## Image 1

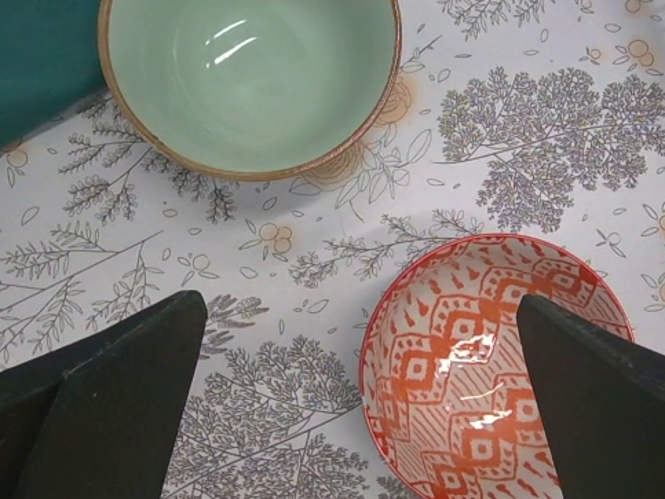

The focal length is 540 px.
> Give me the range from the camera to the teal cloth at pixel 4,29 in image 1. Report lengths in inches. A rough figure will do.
10 inches.
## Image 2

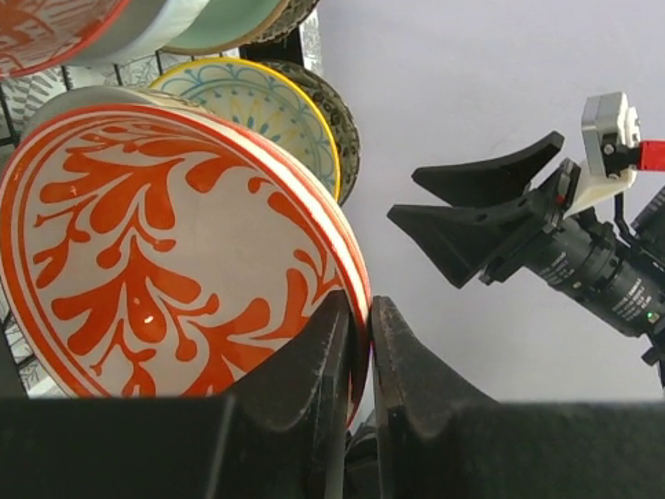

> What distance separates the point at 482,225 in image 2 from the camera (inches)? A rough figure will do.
15 inches.
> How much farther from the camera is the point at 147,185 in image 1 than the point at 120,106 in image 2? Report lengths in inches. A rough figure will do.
5 inches.
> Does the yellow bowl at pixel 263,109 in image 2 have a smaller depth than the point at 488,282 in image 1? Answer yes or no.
No.
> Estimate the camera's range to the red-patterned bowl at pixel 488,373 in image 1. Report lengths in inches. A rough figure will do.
10 inches.
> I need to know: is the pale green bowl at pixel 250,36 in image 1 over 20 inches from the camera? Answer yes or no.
No.
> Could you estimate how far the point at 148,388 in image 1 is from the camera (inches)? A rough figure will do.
5 inches.
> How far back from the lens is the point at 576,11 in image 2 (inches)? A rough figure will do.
22 inches.
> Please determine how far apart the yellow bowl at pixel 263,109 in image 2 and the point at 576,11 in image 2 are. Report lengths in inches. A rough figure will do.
17 inches.
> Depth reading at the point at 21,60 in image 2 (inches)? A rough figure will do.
7 inches.
